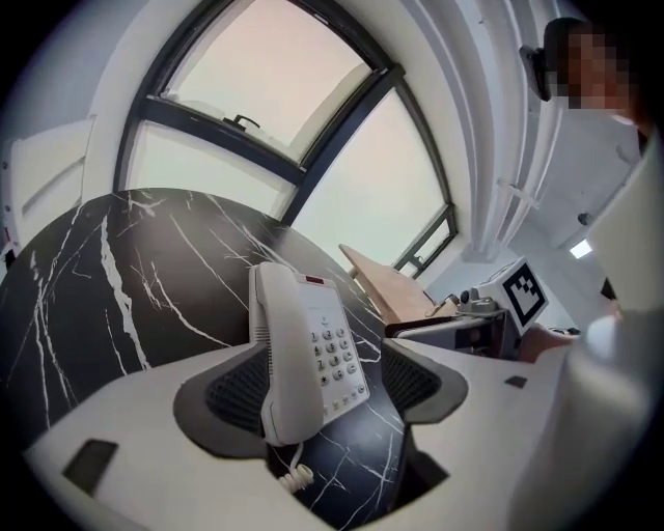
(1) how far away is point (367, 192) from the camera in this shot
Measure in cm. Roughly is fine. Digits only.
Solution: 108
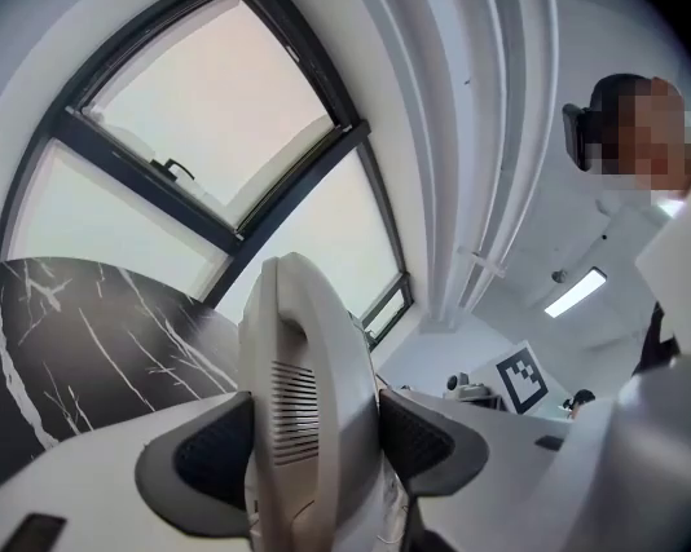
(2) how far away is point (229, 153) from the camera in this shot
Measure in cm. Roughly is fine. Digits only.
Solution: 64
